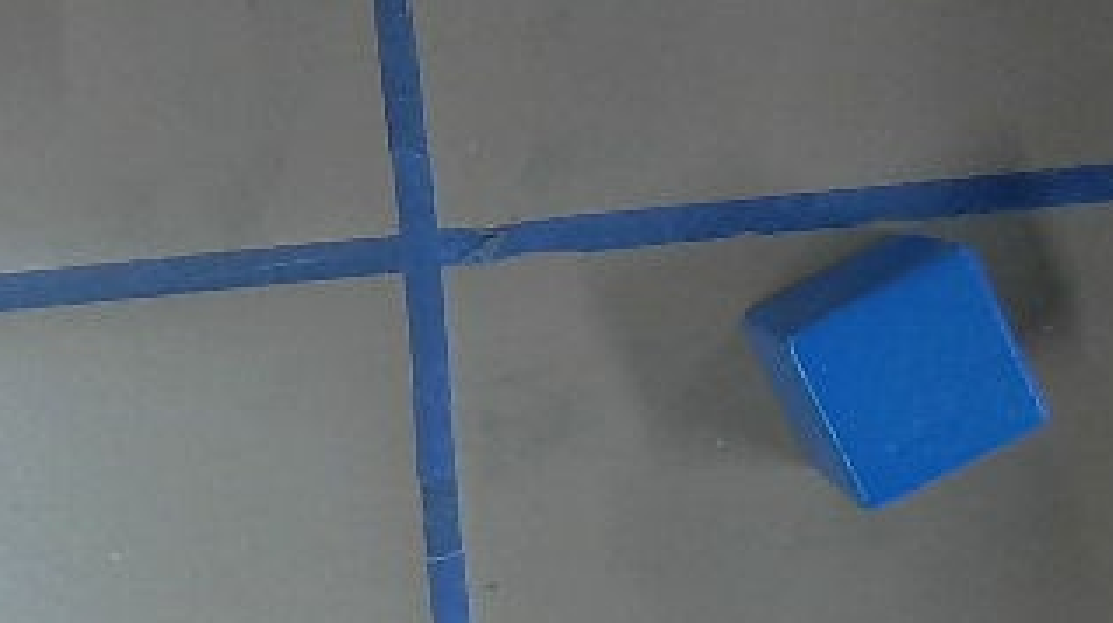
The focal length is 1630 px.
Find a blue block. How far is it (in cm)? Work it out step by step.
Location: (890, 351)
Edges: (846, 264), (949, 470)
Size in the image = sqrt((949 - 846)^2 + (470 - 264)^2) = 230 px
Physical size: about 5.9 cm
Depth = focal length * physical size / size in the image = 1630 * 5.9 / 230 = 41.8 cm
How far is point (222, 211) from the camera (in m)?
0.431
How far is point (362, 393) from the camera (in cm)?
44.1
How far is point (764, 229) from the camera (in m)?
0.432
